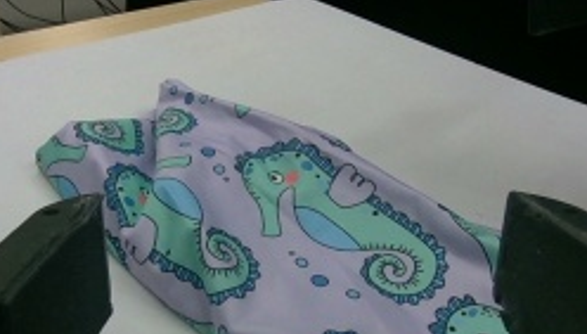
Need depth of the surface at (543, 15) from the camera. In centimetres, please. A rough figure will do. Its depth is about 29 cm.
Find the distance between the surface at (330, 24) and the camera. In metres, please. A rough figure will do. I'd say 0.61 m.
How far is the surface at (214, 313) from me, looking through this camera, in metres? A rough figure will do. 0.21 m from the camera.
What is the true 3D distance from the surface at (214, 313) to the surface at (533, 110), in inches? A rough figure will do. Somewhere around 16 in.
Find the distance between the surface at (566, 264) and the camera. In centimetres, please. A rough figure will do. 8 cm.
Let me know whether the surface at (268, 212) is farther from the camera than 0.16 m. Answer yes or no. Yes
